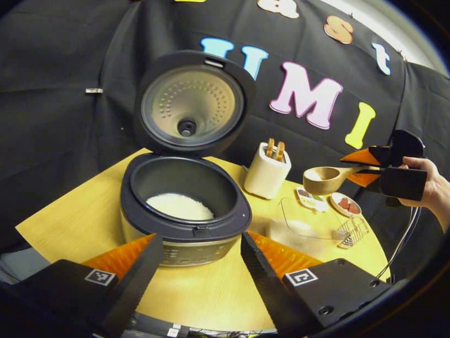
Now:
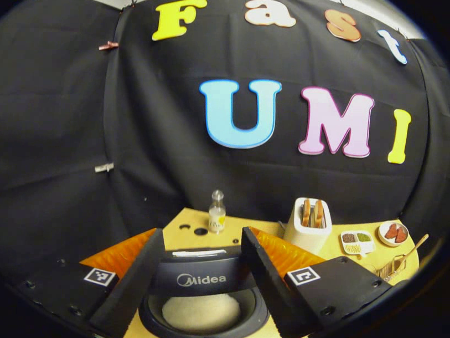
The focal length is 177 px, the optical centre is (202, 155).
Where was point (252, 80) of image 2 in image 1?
[245, 45]
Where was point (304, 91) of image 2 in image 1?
[285, 63]
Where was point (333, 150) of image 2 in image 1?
[298, 115]
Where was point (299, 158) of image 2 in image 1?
[268, 113]
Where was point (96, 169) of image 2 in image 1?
[87, 91]
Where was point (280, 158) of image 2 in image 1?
[252, 109]
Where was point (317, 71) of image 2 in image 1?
[300, 52]
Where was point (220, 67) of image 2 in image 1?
[223, 31]
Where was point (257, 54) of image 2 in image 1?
[256, 28]
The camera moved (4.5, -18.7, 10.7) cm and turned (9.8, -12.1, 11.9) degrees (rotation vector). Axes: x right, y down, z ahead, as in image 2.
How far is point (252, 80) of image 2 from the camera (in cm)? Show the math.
In image 1: (245, 45)
Lens distortion: too large to triangulate
Depth ~ 62.4 cm
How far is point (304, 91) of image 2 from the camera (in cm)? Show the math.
In image 1: (285, 63)
Lens distortion: too large to triangulate
Depth ~ 56.6 cm
